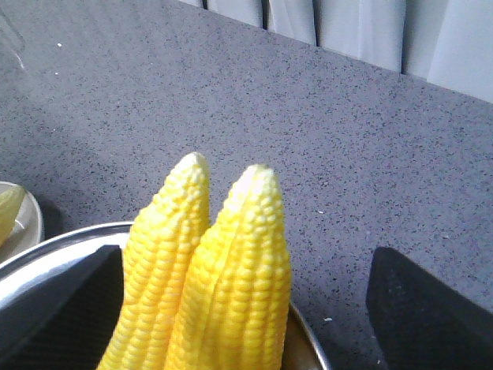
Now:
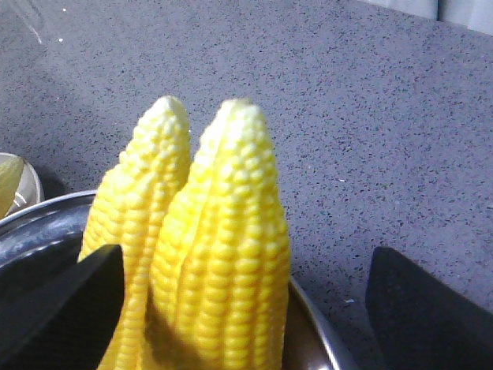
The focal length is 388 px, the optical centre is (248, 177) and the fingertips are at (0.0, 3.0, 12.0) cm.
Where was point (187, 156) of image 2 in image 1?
[206, 199]
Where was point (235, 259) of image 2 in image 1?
[254, 280]
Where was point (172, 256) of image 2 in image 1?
[206, 277]
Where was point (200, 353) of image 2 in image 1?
[224, 352]
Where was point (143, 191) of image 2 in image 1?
[174, 226]
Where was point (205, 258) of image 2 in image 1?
[232, 279]
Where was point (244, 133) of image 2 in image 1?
[263, 189]
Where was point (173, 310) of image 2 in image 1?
[205, 319]
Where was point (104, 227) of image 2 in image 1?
[141, 255]
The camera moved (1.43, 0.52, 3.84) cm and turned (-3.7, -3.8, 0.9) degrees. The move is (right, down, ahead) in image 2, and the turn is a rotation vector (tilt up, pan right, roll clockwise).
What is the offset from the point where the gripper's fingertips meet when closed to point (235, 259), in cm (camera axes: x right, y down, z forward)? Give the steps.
In image 1: (254, 280)
Lens distortion: small
With the camera's turn undone = (254, 280) rotated by (3.7, 3.8, -0.9) degrees = (281, 254)
Disparity in x = 281 - 235 = 46 px
Pixels from centre = 281 - 248 = 33 px
Depth = (focal length × move right - pixels from centre × move ahead) / disparity = (388 × 1.43 - 33 × 3.84) / 46 = (554.84 - 126.72) / 46 = 428.12 / 46 = 9.3 cm
Right of the camera = (x - centre x) × depth / focal length = (235 - 248) × 9.3 / 388 = -0.3 cm
Down from the camera = (y - centre y) × depth / focal length = (259 - 177) × 9.3 / 388 = 2.0 cm
Offset = (right, down, depth) - fingertips = (-0.3, 2.0, 9.3) - (0.0, 3.0, 12.0) = (-0.3, -1.0, -2.7) cm
Would the fingertips close on that exact spot? no
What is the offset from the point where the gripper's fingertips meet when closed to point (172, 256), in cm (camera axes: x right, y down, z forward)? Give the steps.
In image 1: (206, 277)
Lens distortion: small
With the camera's turn undone = (206, 277) rotated by (3.7, 3.8, -0.9) degrees = (234, 251)
Disparity in x = 234 - 172 = 62 px
Pixels from centre = 234 - 248 = -14 px
Depth = (focal length × move right - pixels from centre × move ahead) / disparity = (388 × 1.43 - (-14) × 3.84) / 62 = (554.84 - (-53.76)) / 62 = 608.6 / 62 = 9.8 cm
Right of the camera = (x - centre x) × depth / focal length = (172 - 248) × 9.8 / 388 = -1.9 cm
Down from the camera = (y - centre y) × depth / focal length = (256 - 177) × 9.8 / 388 = 2.0 cm
Offset = (right, down, depth) - fingertips = (-1.9, 2.0, 9.8) - (0.0, 3.0, 12.0) = (-1.9, -1.0, -2.2) cm
Would the fingertips close on that exact spot? maybe
